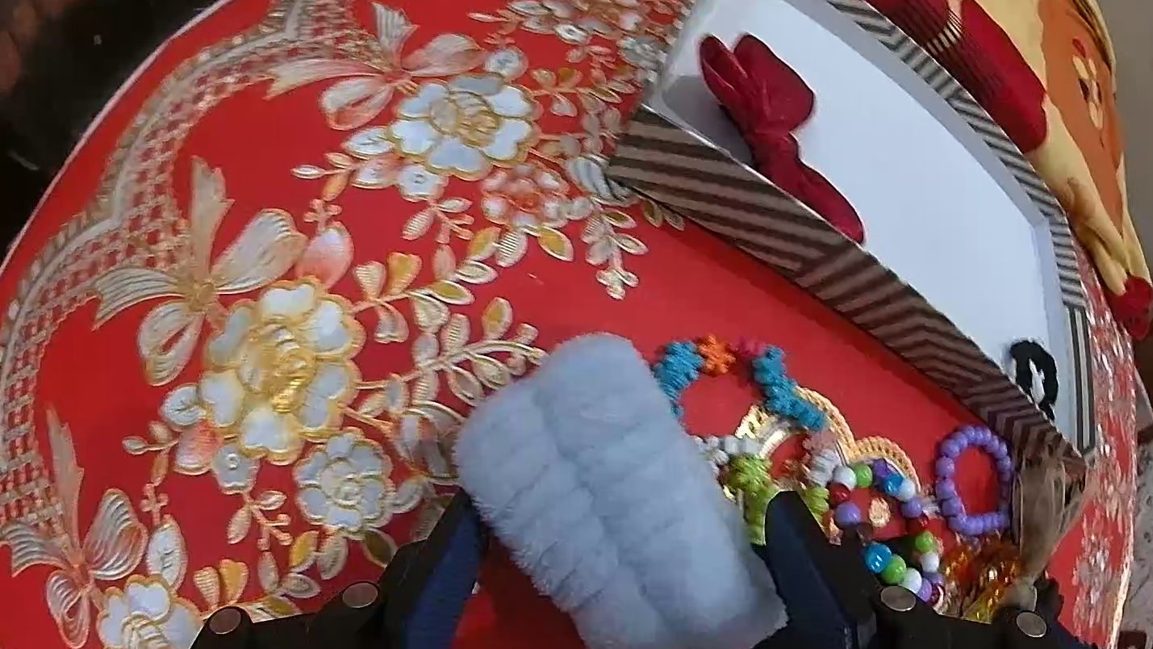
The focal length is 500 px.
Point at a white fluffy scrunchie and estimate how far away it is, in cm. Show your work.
Location: (581, 465)
Edges: (529, 575), (706, 464)
Span in pixels = √((706 − 529)² + (575 − 464)²) = 209 px
Real span ≈ 4.5 cm
Depth = focal length × real span ÷ span in pixels = 500 × 4.5 ÷ 209 = 10.8 cm
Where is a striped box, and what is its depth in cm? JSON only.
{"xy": [662, 159], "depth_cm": 14.3}
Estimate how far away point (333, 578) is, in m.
0.108
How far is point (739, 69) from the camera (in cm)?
15.1
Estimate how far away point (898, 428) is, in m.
0.185
